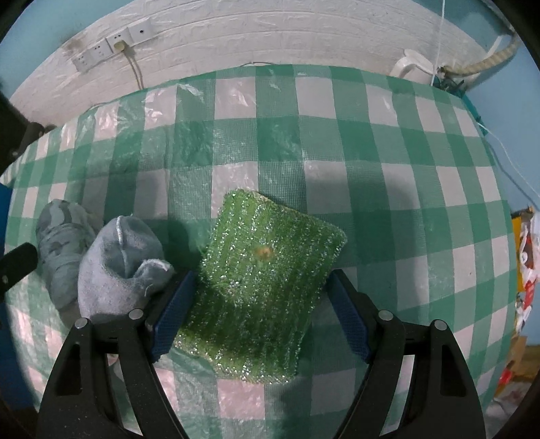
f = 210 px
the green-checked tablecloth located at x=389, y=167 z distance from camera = 14 cm
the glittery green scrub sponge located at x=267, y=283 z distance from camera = 11 cm
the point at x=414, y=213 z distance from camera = 13 cm
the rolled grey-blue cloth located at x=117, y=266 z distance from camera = 7 cm
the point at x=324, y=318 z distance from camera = 11 cm
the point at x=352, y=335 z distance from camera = 7 cm
